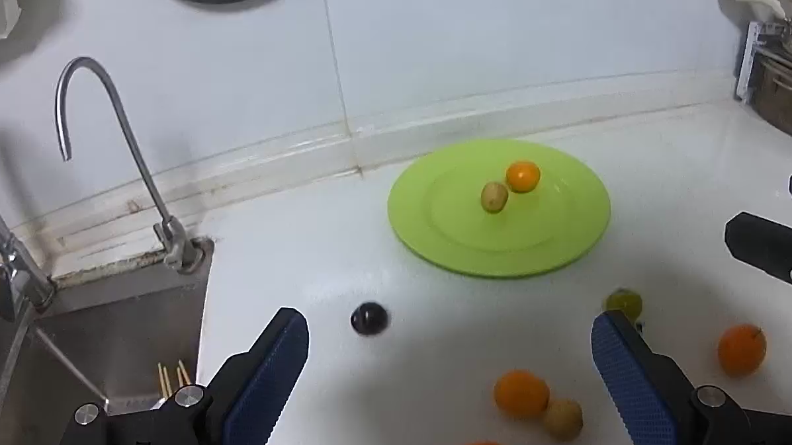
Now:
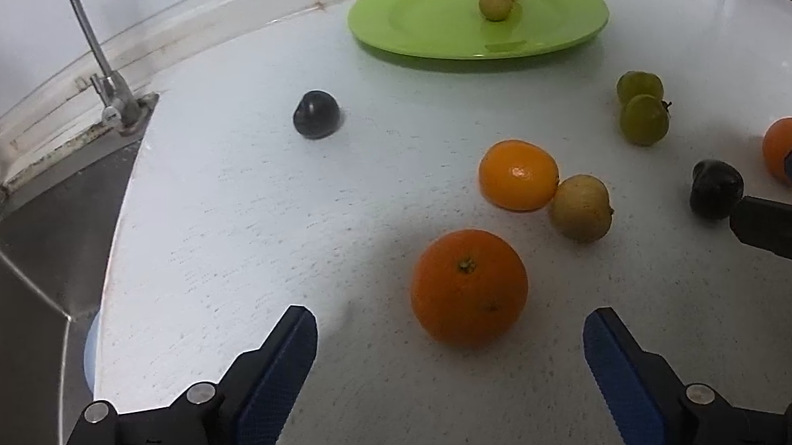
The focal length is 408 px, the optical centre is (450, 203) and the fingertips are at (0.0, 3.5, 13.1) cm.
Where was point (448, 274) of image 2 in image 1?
out of view
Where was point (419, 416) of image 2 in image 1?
out of view
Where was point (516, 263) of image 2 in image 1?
out of view
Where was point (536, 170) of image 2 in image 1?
[533, 392]
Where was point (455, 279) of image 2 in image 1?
out of view
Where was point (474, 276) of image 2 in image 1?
out of view
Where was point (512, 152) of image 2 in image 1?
[516, 380]
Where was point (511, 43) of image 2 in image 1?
[526, 251]
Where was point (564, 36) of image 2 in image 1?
[570, 246]
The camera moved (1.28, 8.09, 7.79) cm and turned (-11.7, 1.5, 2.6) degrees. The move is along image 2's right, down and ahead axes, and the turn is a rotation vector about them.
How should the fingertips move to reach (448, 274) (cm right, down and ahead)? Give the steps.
In image 1: out of view, so can't triangulate
Depth by eye ~ 12.9 cm
Right of the camera = (x - centre x) * depth / focal length = (448 - 450) * 12.9 / 408 = -0.1 cm
Down from the camera = (y - centre y) * depth / focal length = (274 - 203) * 12.9 / 408 = 2.2 cm
Offset = (right, down, depth) - fingertips = (-0.1, 2.2, 12.9) - (0.0, 3.5, 13.1) = (-0.1, -1.3, -0.2) cm
If I closed now, would that point be between the fingertips? maybe
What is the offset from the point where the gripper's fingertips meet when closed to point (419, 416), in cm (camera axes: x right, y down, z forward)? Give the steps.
In image 1: out of view, so can't triangulate
Depth by eye ~ 12.7 cm
Right of the camera ~ -1.0 cm
Down from the camera ~ 7.4 cm
Offset = (right, down, depth) - fingertips = (-1.0, 7.4, 12.7) - (0.0, 3.5, 13.1) = (-1.0, 3.9, -0.4) cm
If I closed now, would that point be between the fingertips? no
